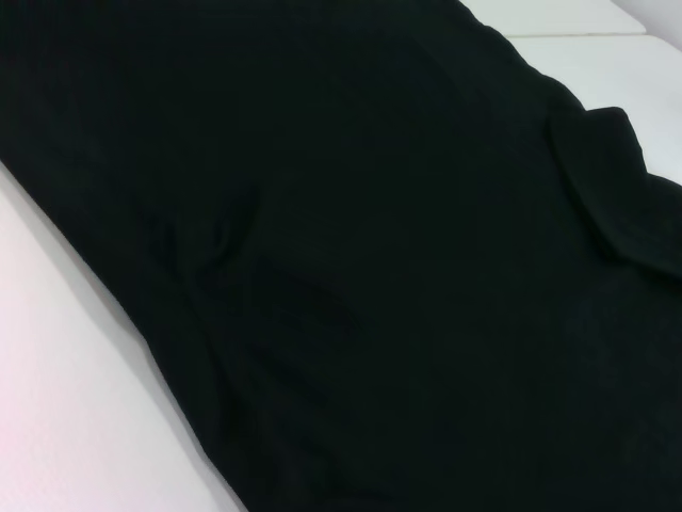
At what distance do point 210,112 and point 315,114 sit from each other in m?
0.072

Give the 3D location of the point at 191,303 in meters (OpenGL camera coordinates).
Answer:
(-0.060, -0.018, -0.272)

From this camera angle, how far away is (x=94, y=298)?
266 millimetres

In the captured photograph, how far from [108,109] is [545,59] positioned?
1.479 ft

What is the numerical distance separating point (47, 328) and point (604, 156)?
418mm

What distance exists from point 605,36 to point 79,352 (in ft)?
2.362

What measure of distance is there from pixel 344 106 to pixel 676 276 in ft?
0.794

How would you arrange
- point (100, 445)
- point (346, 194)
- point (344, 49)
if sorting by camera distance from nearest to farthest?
point (100, 445) → point (346, 194) → point (344, 49)

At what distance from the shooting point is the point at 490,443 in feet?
0.917

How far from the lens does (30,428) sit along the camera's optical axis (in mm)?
221

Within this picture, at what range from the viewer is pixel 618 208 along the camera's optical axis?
0.461 metres

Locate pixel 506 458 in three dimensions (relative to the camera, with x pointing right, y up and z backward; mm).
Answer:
(73, -84, -278)

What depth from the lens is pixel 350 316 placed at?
0.985 feet

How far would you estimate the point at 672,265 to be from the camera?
0.431 meters

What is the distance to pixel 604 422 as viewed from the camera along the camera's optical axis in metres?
0.314

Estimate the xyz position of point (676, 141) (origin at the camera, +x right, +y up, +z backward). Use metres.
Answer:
(0.319, 0.111, -0.612)

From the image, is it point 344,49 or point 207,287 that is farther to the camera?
point 344,49

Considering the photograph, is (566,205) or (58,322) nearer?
(58,322)

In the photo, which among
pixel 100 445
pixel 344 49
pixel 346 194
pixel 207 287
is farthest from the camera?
pixel 344 49

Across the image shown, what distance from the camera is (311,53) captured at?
46.5 cm

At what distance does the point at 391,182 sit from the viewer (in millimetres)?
390

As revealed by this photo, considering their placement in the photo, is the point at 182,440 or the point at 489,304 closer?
the point at 182,440

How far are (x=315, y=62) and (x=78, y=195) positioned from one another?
224mm
